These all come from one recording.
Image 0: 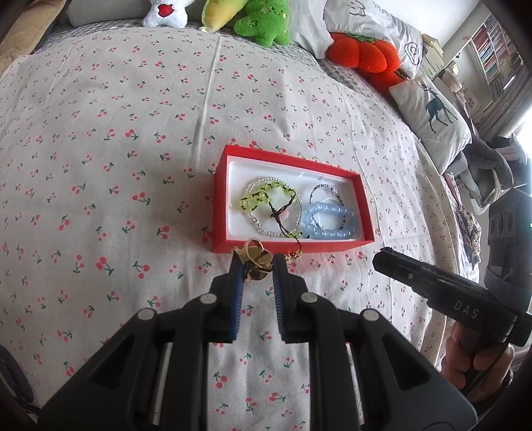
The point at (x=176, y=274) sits 7 in from the camera.
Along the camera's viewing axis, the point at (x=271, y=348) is 7 in out.
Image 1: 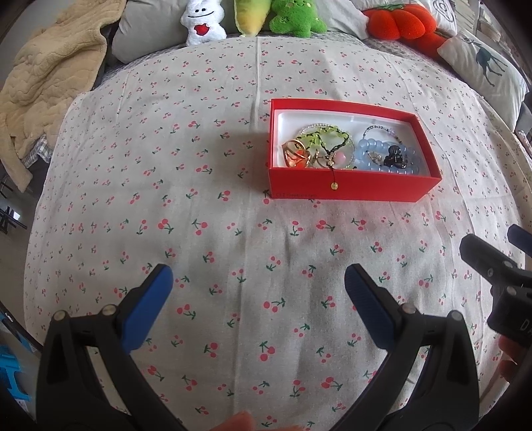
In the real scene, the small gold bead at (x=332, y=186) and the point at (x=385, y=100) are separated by 10 in, point to point.
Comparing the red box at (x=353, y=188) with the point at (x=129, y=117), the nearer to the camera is the red box at (x=353, y=188).
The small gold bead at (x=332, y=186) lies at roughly 7 in from the camera.
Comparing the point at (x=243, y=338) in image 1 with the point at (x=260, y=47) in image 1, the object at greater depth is the point at (x=260, y=47) in image 1.
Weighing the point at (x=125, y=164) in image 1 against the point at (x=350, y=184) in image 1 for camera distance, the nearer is the point at (x=350, y=184) in image 1.
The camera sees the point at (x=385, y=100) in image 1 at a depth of 11 in.
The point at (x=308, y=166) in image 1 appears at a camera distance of 7 in.
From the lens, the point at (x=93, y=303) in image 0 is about 5 in away.
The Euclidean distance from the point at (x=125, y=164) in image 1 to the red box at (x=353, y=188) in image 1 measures 11 in.
